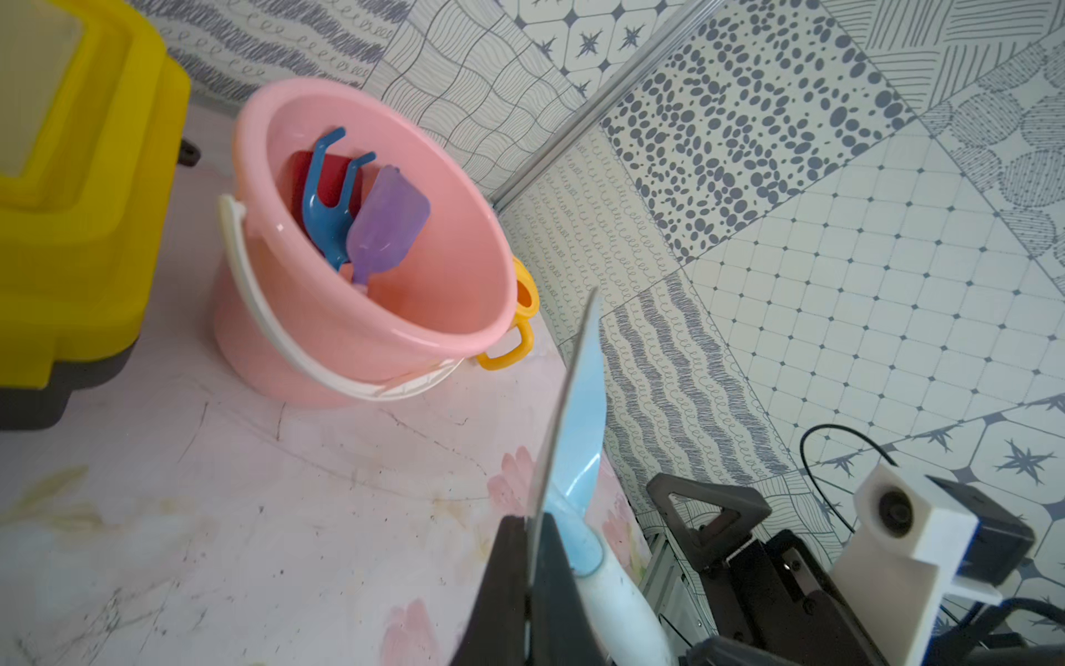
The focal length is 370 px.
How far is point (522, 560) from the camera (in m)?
0.078
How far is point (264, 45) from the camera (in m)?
0.403
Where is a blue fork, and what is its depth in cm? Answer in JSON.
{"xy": [327, 220], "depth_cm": 30.7}
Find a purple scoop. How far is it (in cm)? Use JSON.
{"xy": [394, 213], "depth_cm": 34.0}
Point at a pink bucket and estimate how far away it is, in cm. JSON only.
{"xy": [297, 327], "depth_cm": 22.4}
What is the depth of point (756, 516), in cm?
23.7
